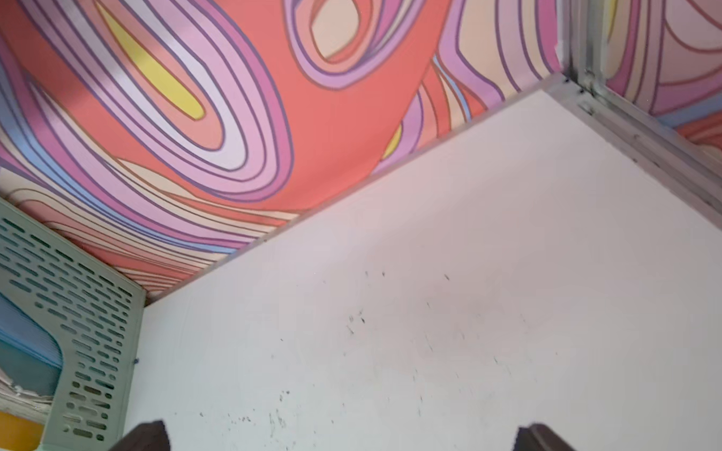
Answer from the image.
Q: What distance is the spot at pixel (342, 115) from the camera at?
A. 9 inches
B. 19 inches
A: B.
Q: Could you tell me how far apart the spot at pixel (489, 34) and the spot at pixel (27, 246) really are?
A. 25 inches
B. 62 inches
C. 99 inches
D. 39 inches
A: A.
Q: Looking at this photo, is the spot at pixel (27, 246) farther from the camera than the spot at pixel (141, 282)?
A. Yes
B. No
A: B.
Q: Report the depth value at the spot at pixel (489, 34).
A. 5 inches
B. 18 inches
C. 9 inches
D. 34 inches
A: B.
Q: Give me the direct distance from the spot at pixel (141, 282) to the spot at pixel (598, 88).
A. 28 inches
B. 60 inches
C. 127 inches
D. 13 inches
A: A.
